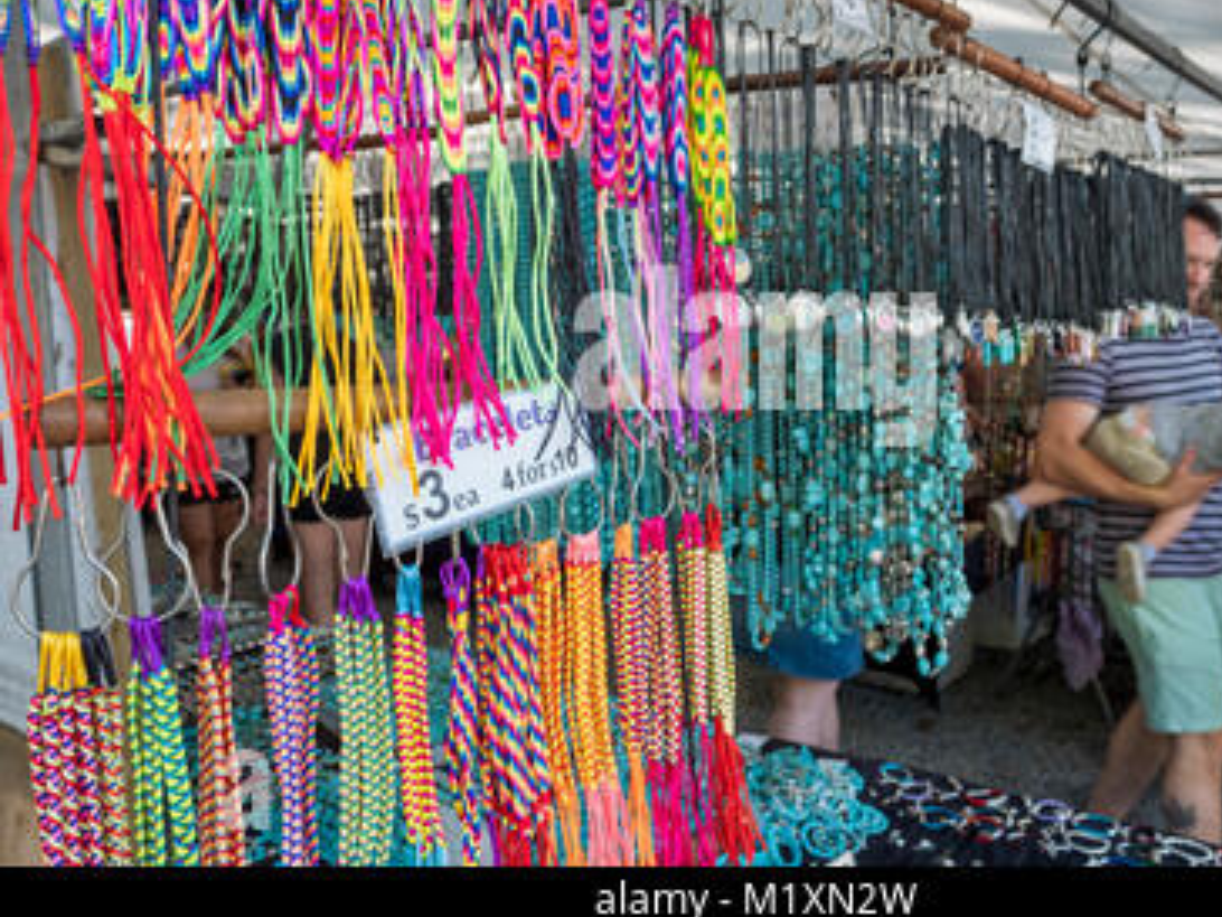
In this photo, of the man in striped shirt and pixel column 934, row 602, the one closer to the camera is pixel column 934, row 602.
In camera coordinates, pixel column 847, row 320 has a depth of 2.01 meters.
In camera coordinates, pixel column 229, row 78 has a depth of 1.19 meters.
In camera coordinates, pixel column 189, row 38 has a depth of 1.14 meters.
